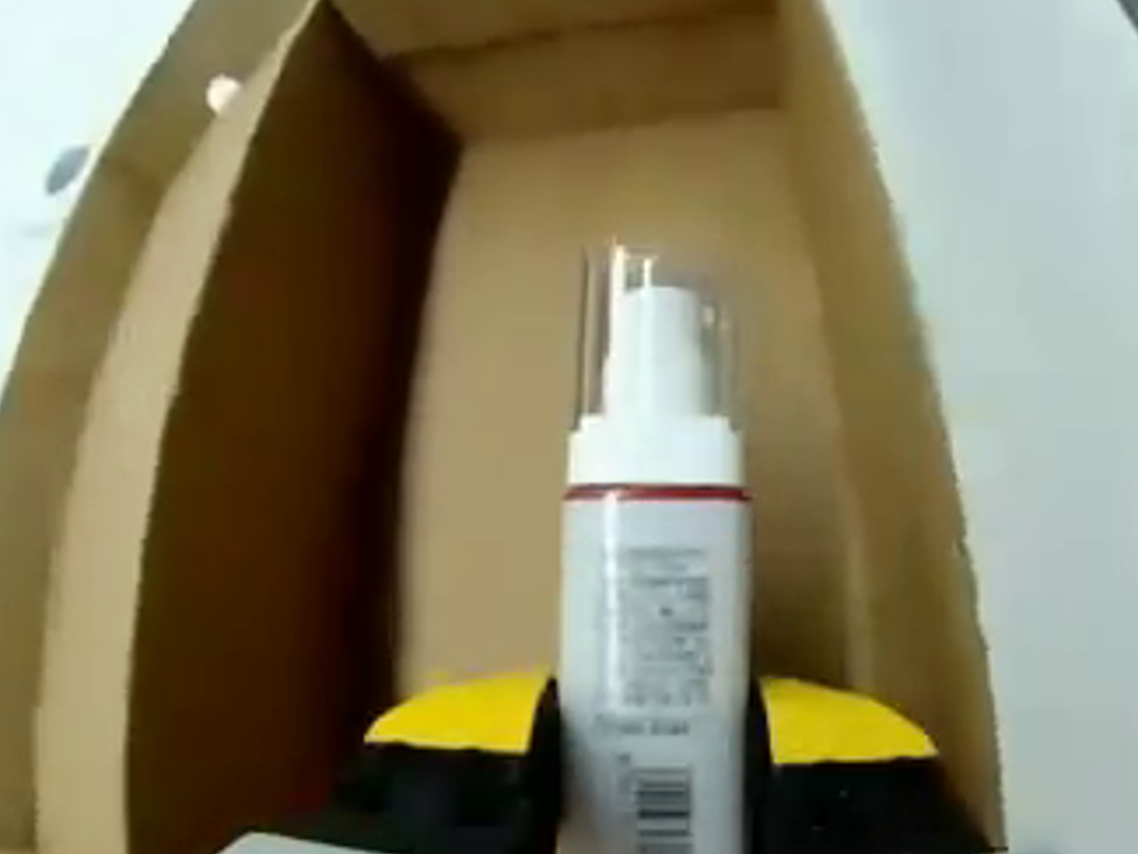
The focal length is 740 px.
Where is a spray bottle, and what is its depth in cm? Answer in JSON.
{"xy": [653, 677], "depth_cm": 9.5}
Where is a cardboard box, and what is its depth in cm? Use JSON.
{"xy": [271, 505], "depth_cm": 16.6}
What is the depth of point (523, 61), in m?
0.254
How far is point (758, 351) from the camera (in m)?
0.226
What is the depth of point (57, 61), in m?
0.422
